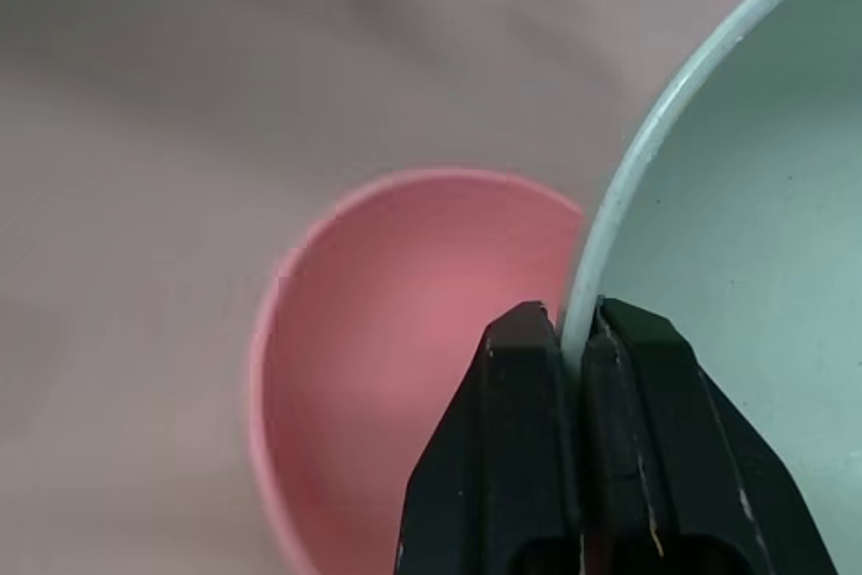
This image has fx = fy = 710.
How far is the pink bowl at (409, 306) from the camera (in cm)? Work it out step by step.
Actual span ≈ 12.5 cm
Edge pixels: (283, 550), (480, 171)
Span in pixels = √((480 − 283)² + (550 − 171)²) = 427 px
Depth = focal length × actual span ÷ span in pixels = 710 × 12.5 ÷ 427 = 20.8 cm
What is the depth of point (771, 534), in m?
0.061
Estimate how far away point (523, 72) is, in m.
0.316
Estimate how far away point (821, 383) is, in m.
0.127
